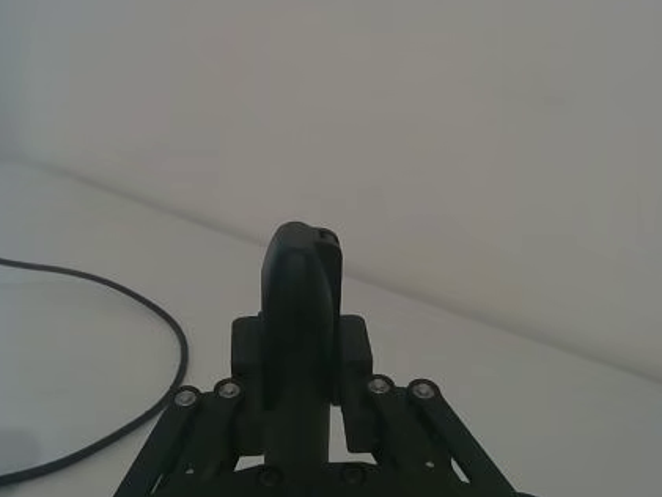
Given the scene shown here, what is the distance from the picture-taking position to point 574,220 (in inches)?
18.07

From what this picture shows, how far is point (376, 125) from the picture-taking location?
0.513 m

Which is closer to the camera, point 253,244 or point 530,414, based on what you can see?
point 530,414

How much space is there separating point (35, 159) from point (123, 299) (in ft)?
1.436

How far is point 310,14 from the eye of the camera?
1.664 feet

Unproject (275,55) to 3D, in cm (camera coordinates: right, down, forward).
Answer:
(-4.9, -17.2, 54.1)

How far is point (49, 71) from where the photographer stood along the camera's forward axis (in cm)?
73.4

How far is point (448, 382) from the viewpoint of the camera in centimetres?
43.4

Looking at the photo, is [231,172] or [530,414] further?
[231,172]

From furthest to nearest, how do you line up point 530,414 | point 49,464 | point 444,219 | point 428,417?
1. point 444,219
2. point 530,414
3. point 49,464
4. point 428,417

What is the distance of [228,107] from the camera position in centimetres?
59.4

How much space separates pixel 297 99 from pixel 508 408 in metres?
0.303

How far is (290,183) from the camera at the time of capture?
1.927ft

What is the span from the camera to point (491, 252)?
1.649ft

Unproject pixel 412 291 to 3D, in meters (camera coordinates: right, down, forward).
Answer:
(0.070, 0.037, 0.557)

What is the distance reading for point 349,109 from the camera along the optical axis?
0.521 meters

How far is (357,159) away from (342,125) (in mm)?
33

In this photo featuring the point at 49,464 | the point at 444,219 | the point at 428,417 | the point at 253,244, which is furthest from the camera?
the point at 253,244

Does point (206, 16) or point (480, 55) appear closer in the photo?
point (480, 55)

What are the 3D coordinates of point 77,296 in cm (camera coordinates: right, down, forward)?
(-21.4, 4.1, 50.8)

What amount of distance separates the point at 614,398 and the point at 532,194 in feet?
0.483

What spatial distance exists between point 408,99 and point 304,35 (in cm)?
10.9

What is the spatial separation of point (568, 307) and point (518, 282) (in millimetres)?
39
